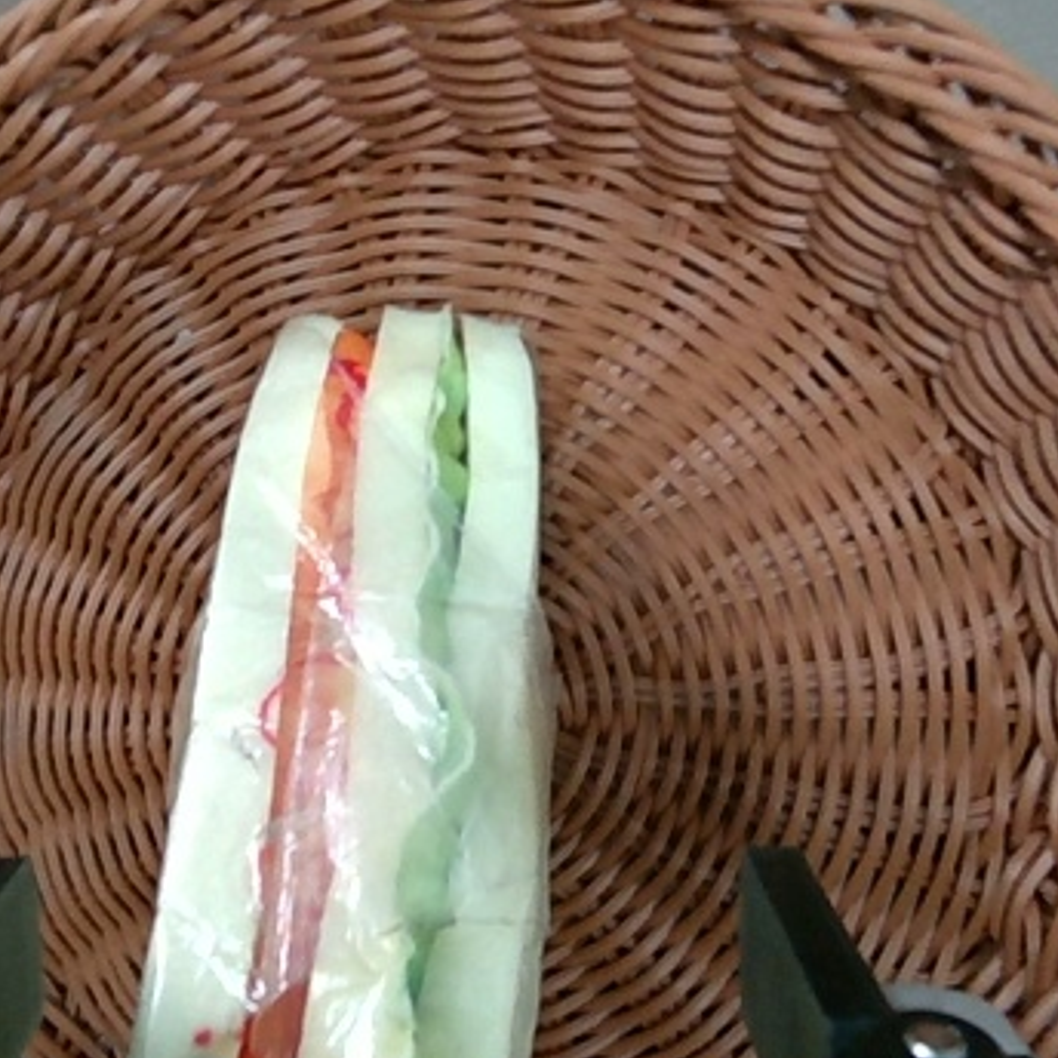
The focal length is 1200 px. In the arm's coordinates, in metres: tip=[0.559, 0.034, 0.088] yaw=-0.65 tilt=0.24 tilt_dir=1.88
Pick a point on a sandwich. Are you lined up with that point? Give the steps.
Sandwich: pixel (364, 696)
Going straight down, the gripper lands at: (381, 815)
Gap right in the picture: about -0.004 m
Gap up in the picture: about 0.015 m
Picture right, in the arm's axes = (cos(yaw), sin(yaw)) = (cos(-0.65), sin(-0.65)) = (0.796, -0.605)
Picture up, in the arm's axes = (-sin(yaw), cos(yaw)) = (0.605, 0.796)
Move = gap right * picture right + gap up * picture up = -0.004 * (0.796, -0.605) + 0.015 * (0.605, 0.796) = (0.006, 0.014) m
Goal = tip + move = (0.559, 0.034) + (0.006, 0.014) = (0.565, 0.048) m
Distance to move = sqrt(0.006^2 + 0.014^2) = 0.015 m
Lined up (within 0.02 m)? 0.015 < 0.02, so yes
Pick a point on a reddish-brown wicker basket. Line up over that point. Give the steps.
Reddish-brown wicker basket: pixel (924, 450)
Going straight down, the gripper lands at: (381, 815)
Gap right in the picture: about 0.084 m
Gap up in the picture: about 0.046 m
Picture right, in the arm's axes = (cos(yaw), sin(yaw)) = (cos(-0.65), sin(-0.65)) = (0.796, -0.605)
Picture up, in the arm's axes = (-sin(yaw), cos(yaw)) = (0.605, 0.796)
Move = gap right * picture right + gap up * picture up = 0.084 * (0.796, -0.605) + 0.046 * (0.605, 0.796) = (0.095, -0.014) m
Goal = tip + move = (0.559, 0.034) + (0.095, -0.014) = (0.654, 0.020) m
Distance to move = sqrt(0.095^2 + (-0.014)^2) = 0.096 m
Lined up already (within 0.02 m)? 0.096 >= 0.02, so no
